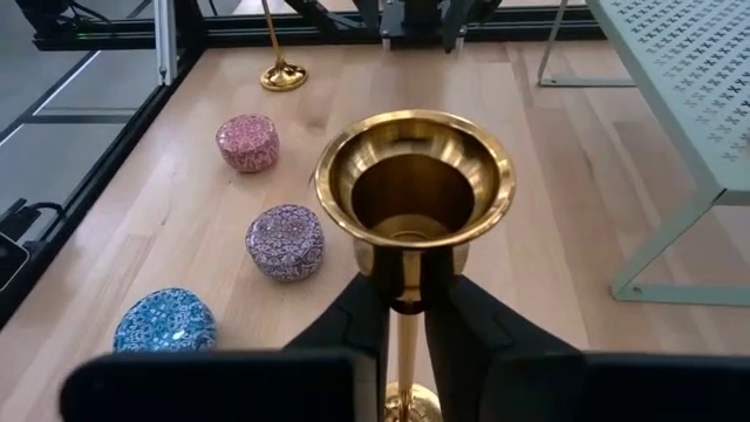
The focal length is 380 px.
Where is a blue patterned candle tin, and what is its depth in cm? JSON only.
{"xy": [168, 324], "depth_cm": 26.7}
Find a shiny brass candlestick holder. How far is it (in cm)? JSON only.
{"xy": [415, 179], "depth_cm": 8.9}
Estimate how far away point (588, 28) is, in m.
0.544
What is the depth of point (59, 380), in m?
0.286
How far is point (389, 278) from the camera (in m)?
0.077
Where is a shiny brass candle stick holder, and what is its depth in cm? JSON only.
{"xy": [285, 76], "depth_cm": 52.1}
